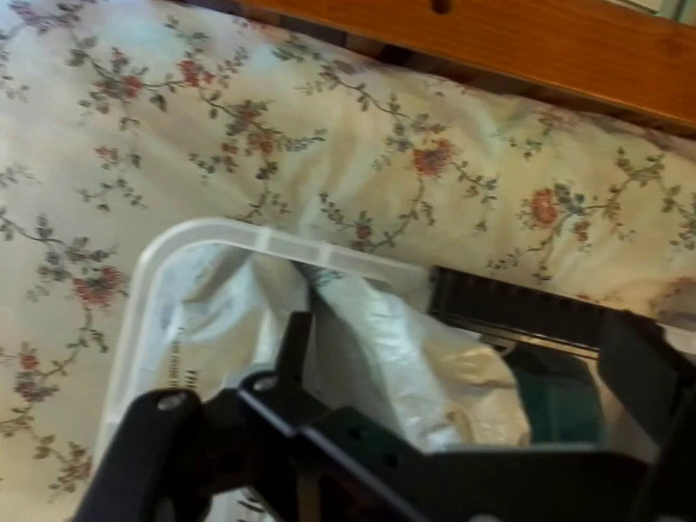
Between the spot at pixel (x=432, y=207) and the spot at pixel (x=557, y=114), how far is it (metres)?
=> Around 0.148 metres, point to point.
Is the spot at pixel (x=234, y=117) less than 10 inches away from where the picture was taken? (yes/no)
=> no
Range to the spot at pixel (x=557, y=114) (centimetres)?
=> 49.5 centimetres, roughly.
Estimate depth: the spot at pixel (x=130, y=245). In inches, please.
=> Depth: 18.1 inches.
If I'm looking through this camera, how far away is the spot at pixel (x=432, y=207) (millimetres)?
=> Around 489 millimetres.
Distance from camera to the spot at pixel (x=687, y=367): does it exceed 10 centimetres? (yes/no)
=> yes
